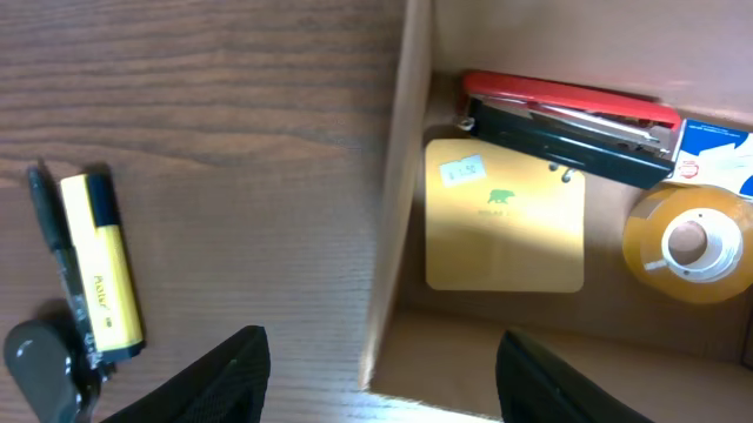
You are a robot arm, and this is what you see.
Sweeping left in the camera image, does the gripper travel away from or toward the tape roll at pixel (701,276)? away from
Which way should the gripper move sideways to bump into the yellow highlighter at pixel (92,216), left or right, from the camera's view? left
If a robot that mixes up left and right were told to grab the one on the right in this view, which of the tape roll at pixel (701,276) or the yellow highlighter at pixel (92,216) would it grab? the yellow highlighter
